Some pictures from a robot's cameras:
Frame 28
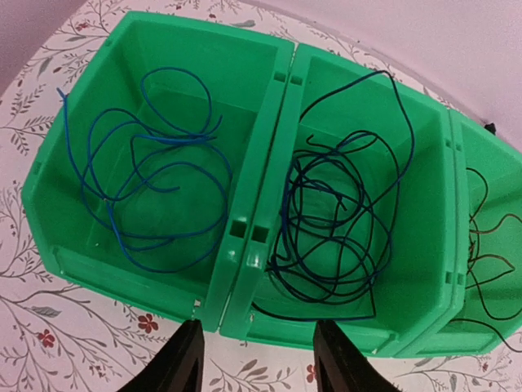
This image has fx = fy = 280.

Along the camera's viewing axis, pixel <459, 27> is 22.0 cm out.
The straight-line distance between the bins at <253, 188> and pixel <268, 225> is 1.8 cm.
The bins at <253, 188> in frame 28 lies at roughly 12.6 cm from the camera.
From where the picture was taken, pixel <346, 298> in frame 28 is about 19.2 cm away.
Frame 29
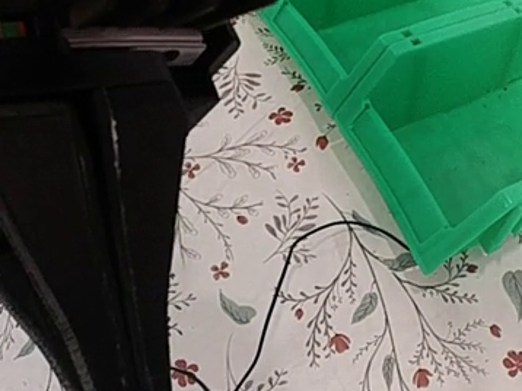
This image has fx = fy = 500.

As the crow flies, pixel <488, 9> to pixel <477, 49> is 3.0 cm.
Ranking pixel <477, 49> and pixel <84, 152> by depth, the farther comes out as pixel <477, 49>.
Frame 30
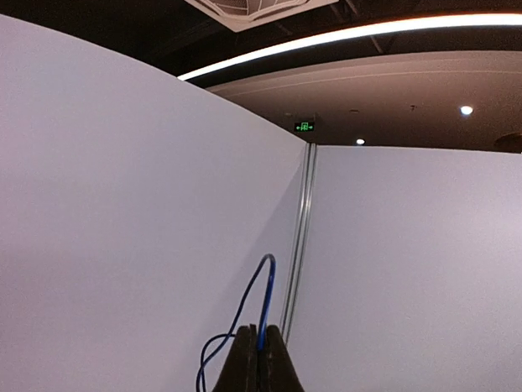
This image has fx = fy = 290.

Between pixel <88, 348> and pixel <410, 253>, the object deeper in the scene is pixel <410, 253>.
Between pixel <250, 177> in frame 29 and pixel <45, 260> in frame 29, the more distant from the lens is pixel <250, 177> in frame 29.
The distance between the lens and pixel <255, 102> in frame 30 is 352.9 cm.
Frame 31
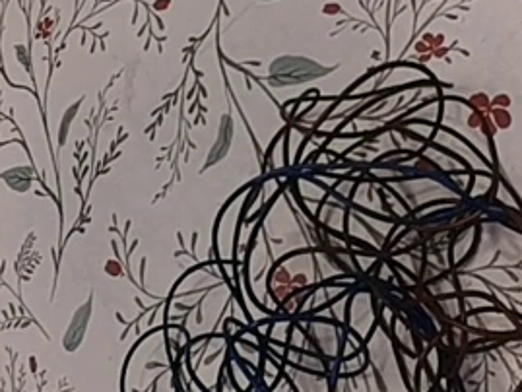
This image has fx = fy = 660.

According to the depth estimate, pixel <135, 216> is 29.5 cm from the camera.
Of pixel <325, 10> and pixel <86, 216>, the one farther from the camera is pixel <86, 216>.
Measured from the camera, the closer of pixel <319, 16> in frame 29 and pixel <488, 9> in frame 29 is pixel <488, 9> in frame 29.
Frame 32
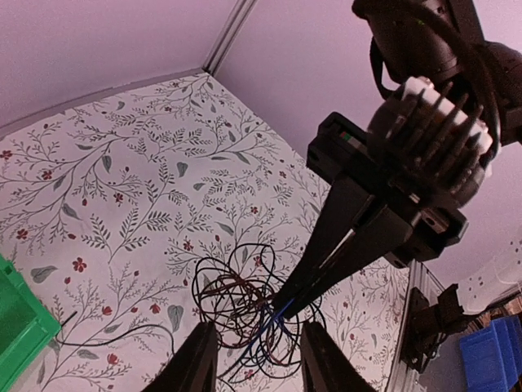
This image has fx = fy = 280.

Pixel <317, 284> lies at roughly 13.6 cm from the camera.
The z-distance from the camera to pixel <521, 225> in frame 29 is 26.5 cm.
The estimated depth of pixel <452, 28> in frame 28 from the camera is 22.6 cm.
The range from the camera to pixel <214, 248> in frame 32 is 37.3 cm.
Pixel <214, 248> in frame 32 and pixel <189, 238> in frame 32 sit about 3.8 cm from each other.
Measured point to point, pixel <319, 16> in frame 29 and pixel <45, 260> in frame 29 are 36.5 cm apart.
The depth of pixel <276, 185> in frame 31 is 25.8 cm.
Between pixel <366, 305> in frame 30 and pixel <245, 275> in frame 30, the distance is 36.9 cm.
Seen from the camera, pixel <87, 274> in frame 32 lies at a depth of 26.1 cm.
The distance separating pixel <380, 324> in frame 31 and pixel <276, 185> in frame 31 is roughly 7.0 cm.
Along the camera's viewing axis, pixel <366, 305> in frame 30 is 76.2 cm out.
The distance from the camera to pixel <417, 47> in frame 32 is 12.8 cm.
